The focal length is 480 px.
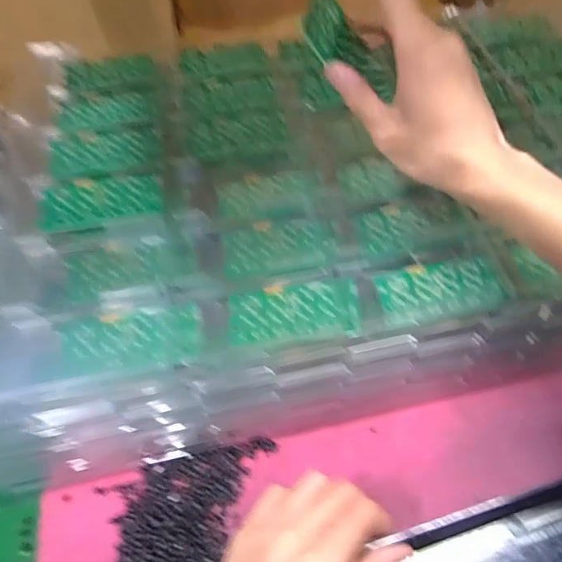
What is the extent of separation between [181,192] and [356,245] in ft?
0.530

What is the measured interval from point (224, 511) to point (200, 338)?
5.09 inches

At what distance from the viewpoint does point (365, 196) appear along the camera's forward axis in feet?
1.431

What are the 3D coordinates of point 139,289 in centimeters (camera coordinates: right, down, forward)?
(-10.2, 0.9, 39.3)

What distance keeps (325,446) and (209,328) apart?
0.131 metres

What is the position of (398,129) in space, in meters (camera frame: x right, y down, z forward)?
(0.076, -0.095, 0.311)

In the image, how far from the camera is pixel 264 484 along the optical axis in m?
0.365

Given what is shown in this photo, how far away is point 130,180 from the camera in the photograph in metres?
0.456

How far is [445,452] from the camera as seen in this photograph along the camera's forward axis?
35.0 centimetres

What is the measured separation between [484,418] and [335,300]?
0.153 meters

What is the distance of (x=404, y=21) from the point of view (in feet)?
0.945

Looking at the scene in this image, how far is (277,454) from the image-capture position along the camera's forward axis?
1.245 feet

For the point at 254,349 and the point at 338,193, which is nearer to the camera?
the point at 254,349

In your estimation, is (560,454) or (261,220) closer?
(560,454)

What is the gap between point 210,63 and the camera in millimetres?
587

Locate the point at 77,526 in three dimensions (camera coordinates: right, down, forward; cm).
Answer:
(-14.4, 17.9, 36.3)

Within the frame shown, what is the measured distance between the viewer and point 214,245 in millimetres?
415

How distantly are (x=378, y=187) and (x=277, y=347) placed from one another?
0.616ft

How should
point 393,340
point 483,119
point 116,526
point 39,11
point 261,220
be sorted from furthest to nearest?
point 39,11, point 261,220, point 116,526, point 393,340, point 483,119

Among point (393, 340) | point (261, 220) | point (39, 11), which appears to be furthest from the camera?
point (39, 11)

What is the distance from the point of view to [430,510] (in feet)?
1.083

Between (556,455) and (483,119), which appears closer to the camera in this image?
(483,119)

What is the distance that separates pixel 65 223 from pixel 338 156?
238 millimetres
